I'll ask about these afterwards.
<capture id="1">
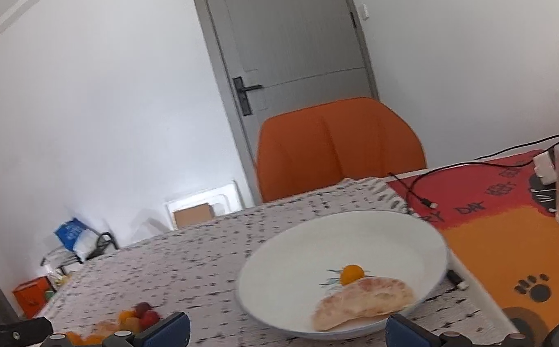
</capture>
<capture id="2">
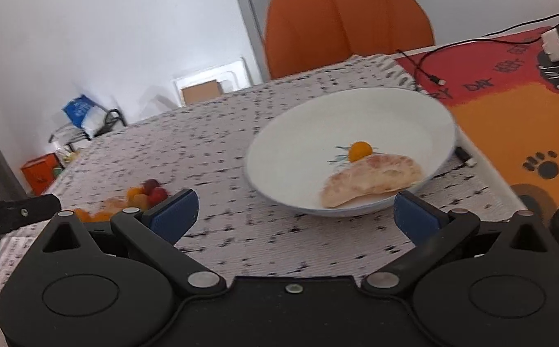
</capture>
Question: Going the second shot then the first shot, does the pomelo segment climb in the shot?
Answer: no

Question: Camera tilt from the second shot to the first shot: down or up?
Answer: up

